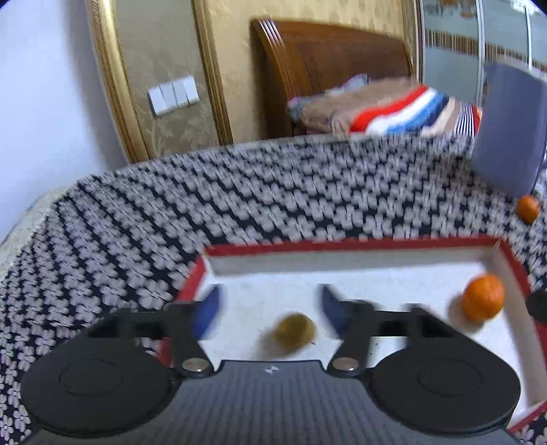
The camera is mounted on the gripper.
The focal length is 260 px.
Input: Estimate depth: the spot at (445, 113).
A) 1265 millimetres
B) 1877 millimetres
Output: A)
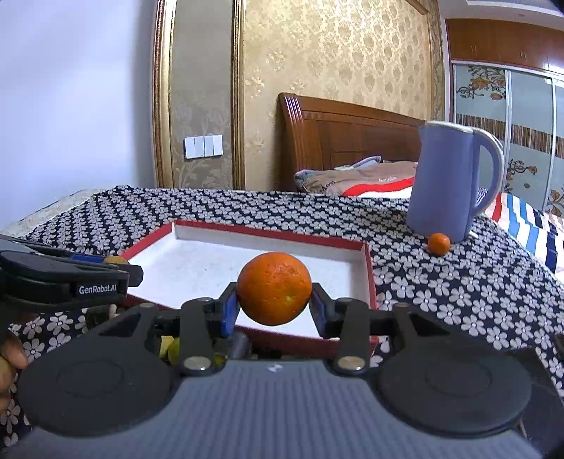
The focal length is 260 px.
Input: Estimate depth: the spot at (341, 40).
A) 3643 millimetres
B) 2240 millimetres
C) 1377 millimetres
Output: C)
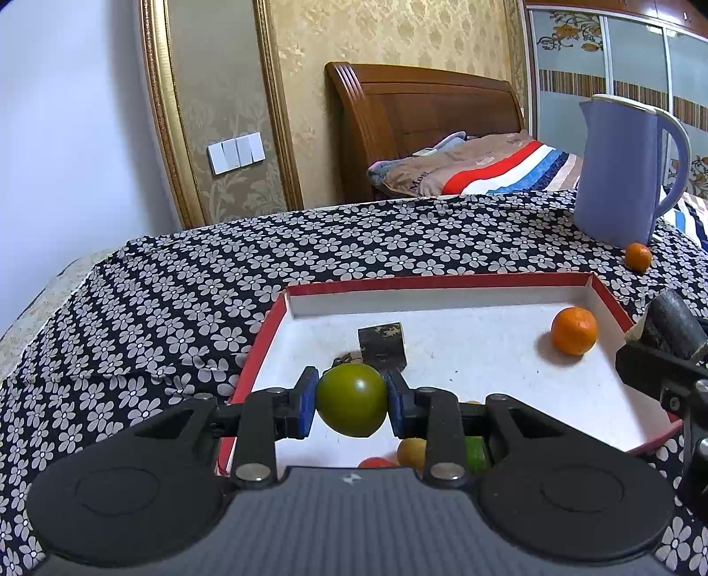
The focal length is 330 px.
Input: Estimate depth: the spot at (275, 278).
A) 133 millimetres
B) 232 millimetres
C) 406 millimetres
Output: C)
